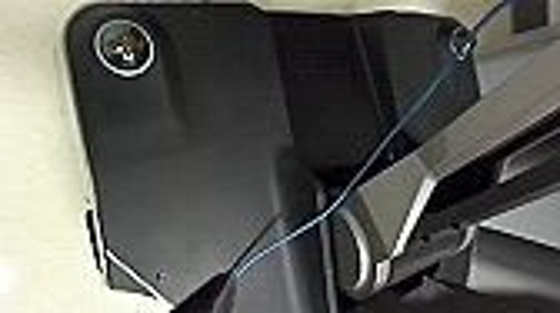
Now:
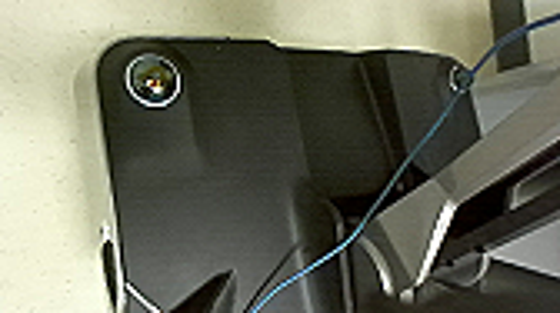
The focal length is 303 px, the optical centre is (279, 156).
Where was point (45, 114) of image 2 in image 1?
[33, 85]
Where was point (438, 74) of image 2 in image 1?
[437, 38]
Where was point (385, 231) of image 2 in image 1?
[365, 202]
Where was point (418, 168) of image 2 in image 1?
[408, 136]
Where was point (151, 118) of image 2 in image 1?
[124, 87]
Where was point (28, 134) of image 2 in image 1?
[18, 106]
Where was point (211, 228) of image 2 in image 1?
[191, 197]
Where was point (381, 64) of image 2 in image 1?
[376, 28]
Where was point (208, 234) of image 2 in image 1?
[188, 204]
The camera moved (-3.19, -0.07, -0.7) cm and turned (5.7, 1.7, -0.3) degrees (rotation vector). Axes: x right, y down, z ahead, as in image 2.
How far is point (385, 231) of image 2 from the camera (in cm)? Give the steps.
Match in image 1: (365, 202)
Lens distortion: small
With the camera's turn undone = (365, 202) rotated by (-5.7, -1.7, 0.3) degrees = (357, 233)
Disparity in x = 357 - 385 = -28 px
Pixels from centre = 357 - 279 = 78 px
Depth = (focal length * move right - pixels from centre * move ahead) / disparity = (303 * (-3.19) - 78 * (-0.7)) / (-28) = (-966.57 - (-54.6)) / (-28) = -911.97 / (-28) = 32.6 cm
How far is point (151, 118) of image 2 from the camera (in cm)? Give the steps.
Match in image 1: (124, 87)
Lens distortion: small
With the camera's turn undone = (124, 87) rotated by (-5.7, -1.7, 0.3) degrees = (116, 116)
Disparity in x = 116 - 151 = -35 px
Pixels from centre = 116 - 279 = -163 px
Depth = (focal length * move right - pixels from centre * move ahead) / disparity = (303 * (-3.19) - (-163) * (-0.7)) / (-35) = (-966.57 - 114.1) / (-35) = -1080.67 / (-35) = 30.9 cm
